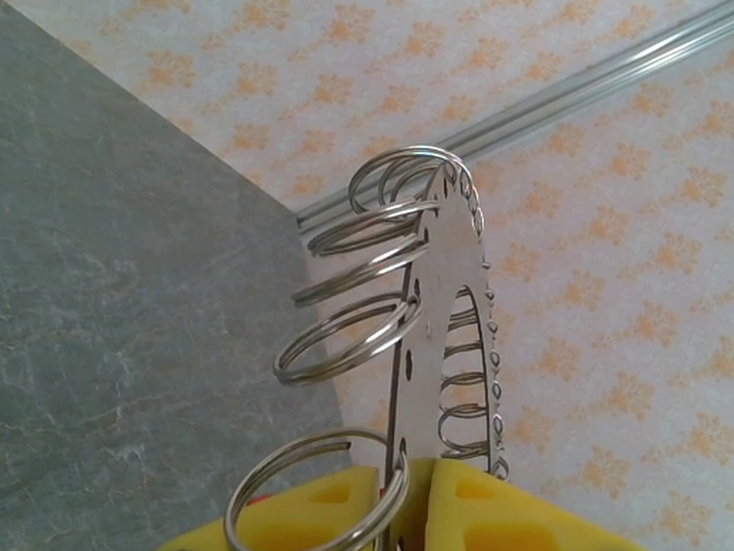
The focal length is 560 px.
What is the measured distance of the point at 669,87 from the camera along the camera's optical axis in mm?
742

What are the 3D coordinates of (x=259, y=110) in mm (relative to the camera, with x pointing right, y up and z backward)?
(-130, 201, -693)

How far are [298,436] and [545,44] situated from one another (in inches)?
22.45

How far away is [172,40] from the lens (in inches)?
22.62

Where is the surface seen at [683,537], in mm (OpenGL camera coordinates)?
(350, -290, -593)

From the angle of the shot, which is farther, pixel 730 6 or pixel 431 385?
pixel 730 6

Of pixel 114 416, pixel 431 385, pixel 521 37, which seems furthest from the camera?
pixel 521 37

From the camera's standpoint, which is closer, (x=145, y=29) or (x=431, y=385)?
(x=431, y=385)

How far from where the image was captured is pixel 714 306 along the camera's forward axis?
0.645 meters

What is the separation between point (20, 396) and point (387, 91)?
0.539 m

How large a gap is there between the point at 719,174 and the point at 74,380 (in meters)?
0.737

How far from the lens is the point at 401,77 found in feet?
2.304

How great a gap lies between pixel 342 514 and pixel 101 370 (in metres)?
0.385

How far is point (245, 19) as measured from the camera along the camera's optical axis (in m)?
0.574

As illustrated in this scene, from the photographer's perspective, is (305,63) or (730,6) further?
(730,6)

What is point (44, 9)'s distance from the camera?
1.667 feet

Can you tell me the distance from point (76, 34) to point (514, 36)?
0.483 m

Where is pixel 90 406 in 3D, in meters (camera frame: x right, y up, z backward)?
(-0.189, -0.090, -0.387)

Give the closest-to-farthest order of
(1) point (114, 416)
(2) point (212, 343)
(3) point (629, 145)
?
1. (1) point (114, 416)
2. (2) point (212, 343)
3. (3) point (629, 145)

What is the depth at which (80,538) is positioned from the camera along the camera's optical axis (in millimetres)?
342

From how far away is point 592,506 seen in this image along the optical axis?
638 mm

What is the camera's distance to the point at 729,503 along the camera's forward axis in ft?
1.919

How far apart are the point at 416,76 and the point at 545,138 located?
0.222 m
